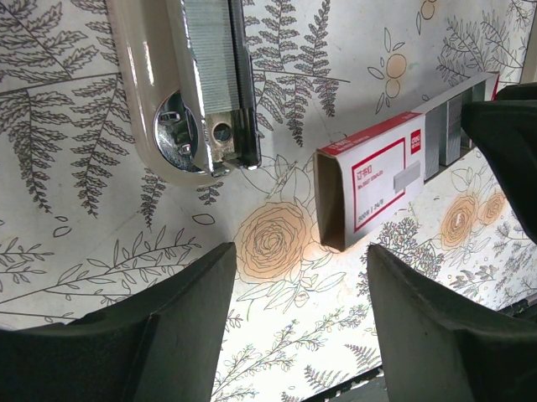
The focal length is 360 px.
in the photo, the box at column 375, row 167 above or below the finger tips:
Above
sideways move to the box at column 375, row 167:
Right 2.9 centimeters
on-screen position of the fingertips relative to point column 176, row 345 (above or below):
Above
